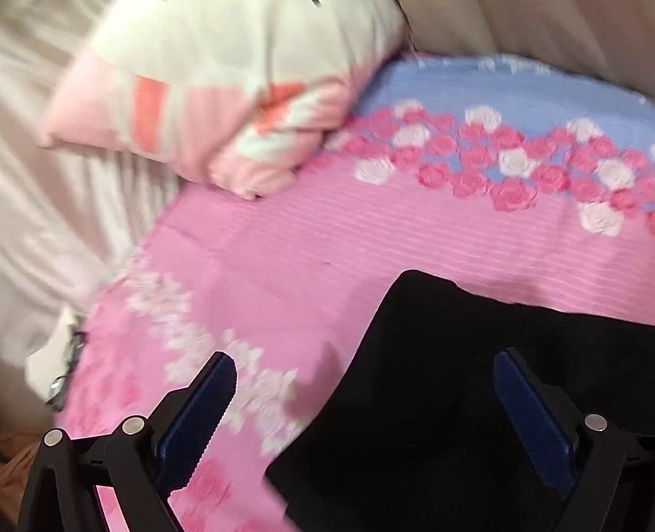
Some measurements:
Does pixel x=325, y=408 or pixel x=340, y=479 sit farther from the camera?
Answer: pixel x=325, y=408
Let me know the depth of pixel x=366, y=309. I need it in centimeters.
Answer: 22.4
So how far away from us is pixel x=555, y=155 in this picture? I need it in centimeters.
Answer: 22.6
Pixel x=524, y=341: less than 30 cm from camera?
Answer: Yes
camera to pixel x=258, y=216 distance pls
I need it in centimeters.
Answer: 33.5
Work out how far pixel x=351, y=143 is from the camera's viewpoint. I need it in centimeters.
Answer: 34.3
